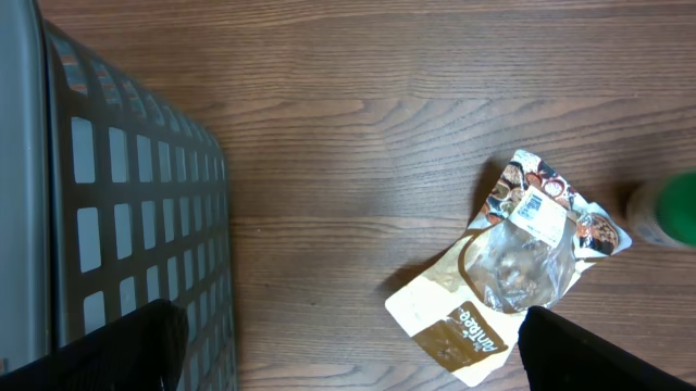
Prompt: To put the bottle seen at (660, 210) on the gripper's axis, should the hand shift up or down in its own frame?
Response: down

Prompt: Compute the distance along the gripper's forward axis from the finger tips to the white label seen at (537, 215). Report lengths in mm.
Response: 208

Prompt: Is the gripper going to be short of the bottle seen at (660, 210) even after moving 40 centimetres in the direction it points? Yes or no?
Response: No

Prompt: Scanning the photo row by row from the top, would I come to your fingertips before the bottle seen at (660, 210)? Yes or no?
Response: No

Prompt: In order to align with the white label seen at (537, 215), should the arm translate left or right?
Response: right

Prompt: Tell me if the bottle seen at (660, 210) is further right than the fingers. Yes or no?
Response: Yes

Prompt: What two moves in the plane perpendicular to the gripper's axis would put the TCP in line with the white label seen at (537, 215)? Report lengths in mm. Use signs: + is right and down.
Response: [171, 83]

